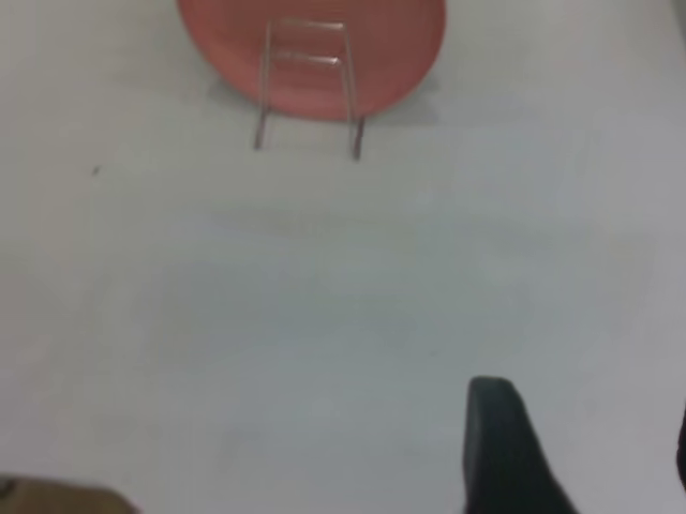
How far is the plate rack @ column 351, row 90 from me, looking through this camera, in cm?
55.1

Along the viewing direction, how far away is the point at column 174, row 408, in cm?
44.0

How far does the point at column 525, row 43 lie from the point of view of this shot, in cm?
62.0

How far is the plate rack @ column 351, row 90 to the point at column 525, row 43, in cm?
19.0

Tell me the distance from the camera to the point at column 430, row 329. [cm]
47.3

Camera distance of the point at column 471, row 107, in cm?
57.9

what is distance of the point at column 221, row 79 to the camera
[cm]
58.8

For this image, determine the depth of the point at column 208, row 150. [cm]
54.9

